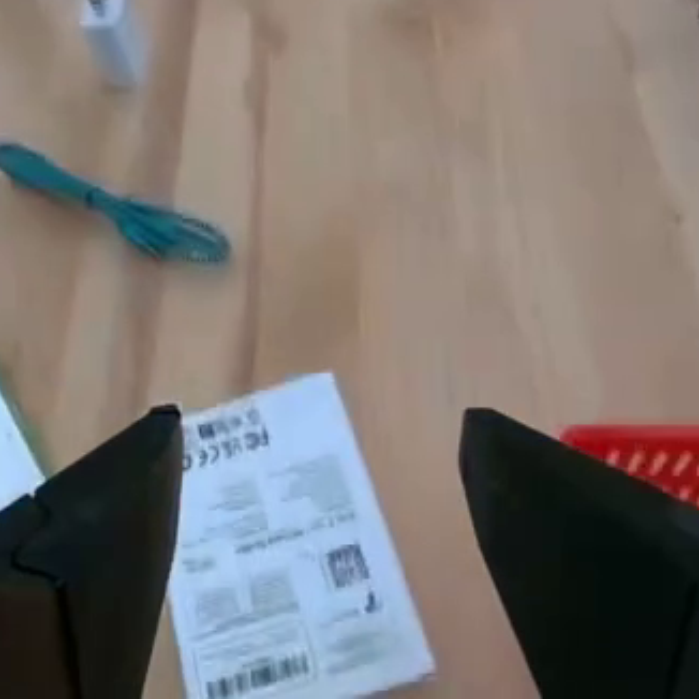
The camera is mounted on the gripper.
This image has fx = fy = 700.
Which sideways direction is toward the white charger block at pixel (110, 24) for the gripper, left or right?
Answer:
left
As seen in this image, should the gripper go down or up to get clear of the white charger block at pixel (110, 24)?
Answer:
down
